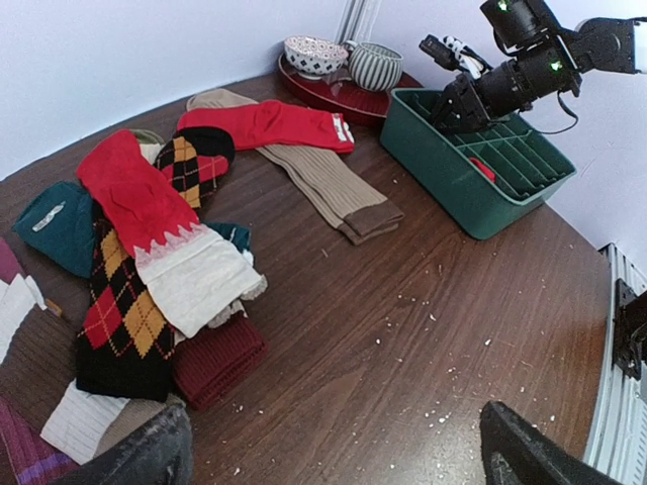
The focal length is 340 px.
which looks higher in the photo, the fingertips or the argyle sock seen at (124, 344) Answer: The argyle sock seen at (124, 344).
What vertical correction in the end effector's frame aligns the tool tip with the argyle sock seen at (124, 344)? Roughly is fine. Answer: 6 cm down.
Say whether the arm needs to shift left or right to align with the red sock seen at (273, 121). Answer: Left.
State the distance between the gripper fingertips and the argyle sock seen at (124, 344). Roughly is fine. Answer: 20 cm.
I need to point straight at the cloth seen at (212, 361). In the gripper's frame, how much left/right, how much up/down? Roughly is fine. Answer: 9 cm left / 8 cm down.
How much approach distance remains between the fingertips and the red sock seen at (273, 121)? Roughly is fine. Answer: 37 cm.
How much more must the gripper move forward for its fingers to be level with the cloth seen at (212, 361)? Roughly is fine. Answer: 11 cm.
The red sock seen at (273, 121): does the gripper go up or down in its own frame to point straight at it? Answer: Up.
